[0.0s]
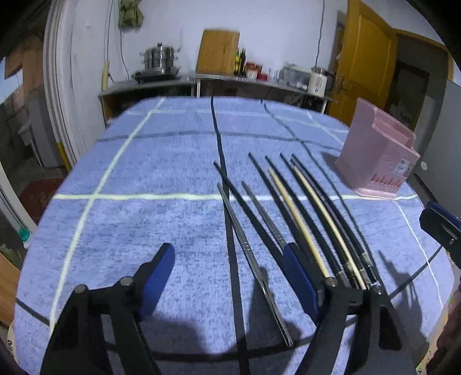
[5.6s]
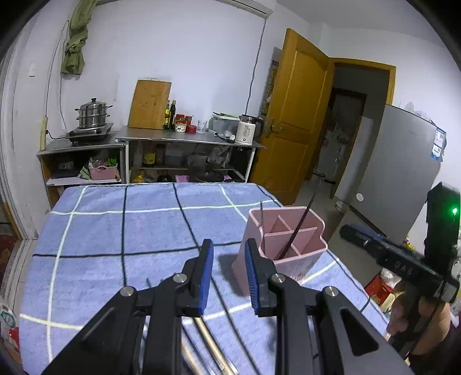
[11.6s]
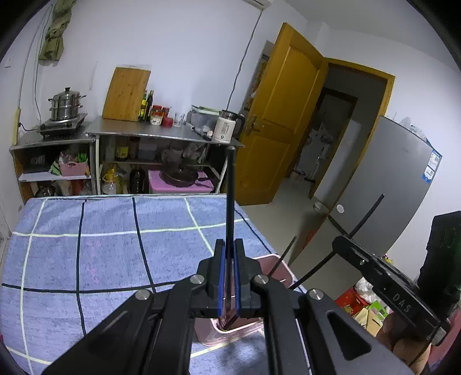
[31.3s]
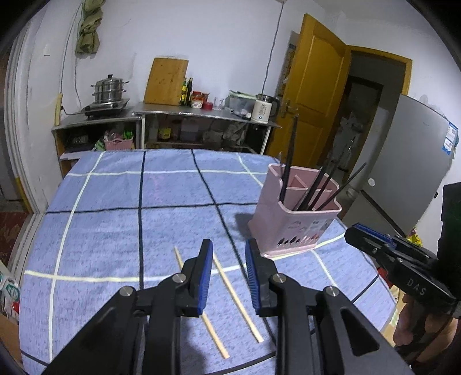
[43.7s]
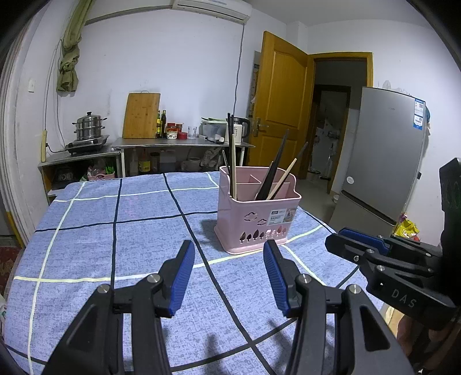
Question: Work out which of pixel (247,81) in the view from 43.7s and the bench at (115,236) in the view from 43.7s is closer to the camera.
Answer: bench at (115,236) in the view from 43.7s

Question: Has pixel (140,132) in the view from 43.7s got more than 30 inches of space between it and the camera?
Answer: yes

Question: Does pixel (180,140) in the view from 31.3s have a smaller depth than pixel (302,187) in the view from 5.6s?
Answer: yes

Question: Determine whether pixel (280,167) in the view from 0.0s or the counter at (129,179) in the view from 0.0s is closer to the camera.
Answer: counter at (129,179) in the view from 0.0s

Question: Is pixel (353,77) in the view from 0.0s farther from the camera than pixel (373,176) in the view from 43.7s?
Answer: yes

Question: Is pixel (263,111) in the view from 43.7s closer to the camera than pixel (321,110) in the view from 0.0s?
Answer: no

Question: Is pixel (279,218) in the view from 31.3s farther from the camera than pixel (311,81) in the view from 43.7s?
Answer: no

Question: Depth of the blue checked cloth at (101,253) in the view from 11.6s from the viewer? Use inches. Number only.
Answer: 12

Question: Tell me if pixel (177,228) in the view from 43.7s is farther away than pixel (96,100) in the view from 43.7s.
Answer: no

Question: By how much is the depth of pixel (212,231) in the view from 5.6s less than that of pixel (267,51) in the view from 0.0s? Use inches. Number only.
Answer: 29

